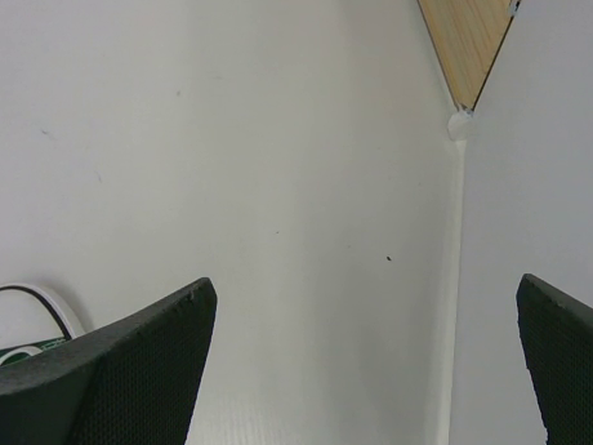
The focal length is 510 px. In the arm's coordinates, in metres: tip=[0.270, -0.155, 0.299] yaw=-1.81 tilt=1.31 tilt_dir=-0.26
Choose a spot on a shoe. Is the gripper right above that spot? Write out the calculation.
Shoe: at (18, 321)
Spot straight below the gripper: (339, 394)
Gap right in the picture: about -0.243 m
Gap up in the picture: about 0.044 m
Picture right, in the arm's axes = (cos(yaw), sin(yaw)) = (cos(-1.81), sin(-1.81)) = (-0.237, -0.972)
Picture up, in the arm's axes = (-sin(yaw), cos(yaw)) = (0.972, -0.237)
Move = gap right * picture right + gap up * picture up = -0.243 * (-0.237, -0.972) + 0.044 * (0.972, -0.237) = (0.100, 0.226) m
Target = tip + move = (0.270, -0.155) + (0.100, 0.226) = (0.370, 0.071) m
Length of the move = sqrt(0.100^2 + 0.226^2) = 0.247 m
Lined up (within 0.02 m)? 0.247 >= 0.02, so no
